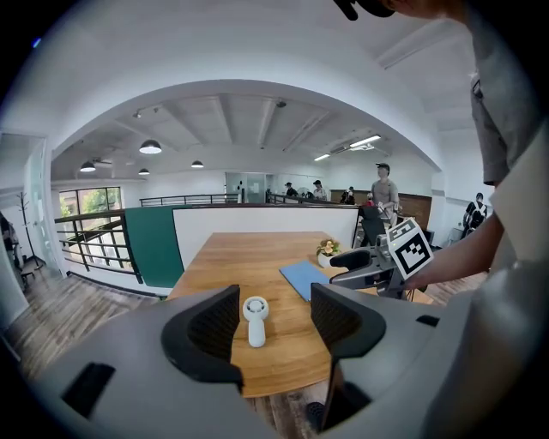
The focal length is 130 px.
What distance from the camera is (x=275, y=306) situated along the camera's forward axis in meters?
0.372

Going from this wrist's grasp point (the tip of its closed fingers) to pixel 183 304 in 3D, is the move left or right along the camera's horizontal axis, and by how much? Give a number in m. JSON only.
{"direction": "left", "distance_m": 0.055}

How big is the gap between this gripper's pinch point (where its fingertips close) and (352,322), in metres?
0.070

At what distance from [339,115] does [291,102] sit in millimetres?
1448

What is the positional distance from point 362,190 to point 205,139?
23.509 ft

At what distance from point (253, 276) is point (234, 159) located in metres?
6.229

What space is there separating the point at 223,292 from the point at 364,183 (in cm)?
612.8

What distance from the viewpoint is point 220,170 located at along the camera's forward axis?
5623 millimetres

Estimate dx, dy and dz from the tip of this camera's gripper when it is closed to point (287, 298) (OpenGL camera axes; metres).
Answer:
(0.040, -0.220, -0.296)

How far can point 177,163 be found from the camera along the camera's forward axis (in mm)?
5042

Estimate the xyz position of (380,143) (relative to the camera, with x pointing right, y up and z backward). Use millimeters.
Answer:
(3633, 2610, -3288)

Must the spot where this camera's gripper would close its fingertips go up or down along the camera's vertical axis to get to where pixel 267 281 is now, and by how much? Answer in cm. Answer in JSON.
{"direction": "down", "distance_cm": 19.8}

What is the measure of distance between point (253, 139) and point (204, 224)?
570.8cm

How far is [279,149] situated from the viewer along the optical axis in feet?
19.466

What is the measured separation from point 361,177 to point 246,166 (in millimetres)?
5184

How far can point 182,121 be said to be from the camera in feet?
10.174

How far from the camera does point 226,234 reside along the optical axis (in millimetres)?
1011

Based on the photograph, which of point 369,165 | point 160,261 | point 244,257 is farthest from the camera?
point 369,165

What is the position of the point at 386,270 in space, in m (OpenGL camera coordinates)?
(0.203, -0.091, -0.181)

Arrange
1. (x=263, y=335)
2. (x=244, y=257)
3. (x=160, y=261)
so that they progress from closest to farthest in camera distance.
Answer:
(x=263, y=335)
(x=244, y=257)
(x=160, y=261)

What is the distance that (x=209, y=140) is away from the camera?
16.264ft

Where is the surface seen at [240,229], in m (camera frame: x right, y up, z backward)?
(-0.281, -0.080, -1.075)

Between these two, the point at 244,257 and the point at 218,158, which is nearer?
the point at 244,257

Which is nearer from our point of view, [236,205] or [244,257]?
[244,257]

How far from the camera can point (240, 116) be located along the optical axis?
11.554 ft

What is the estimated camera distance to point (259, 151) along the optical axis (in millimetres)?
5776

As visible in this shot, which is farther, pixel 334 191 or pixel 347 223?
pixel 334 191
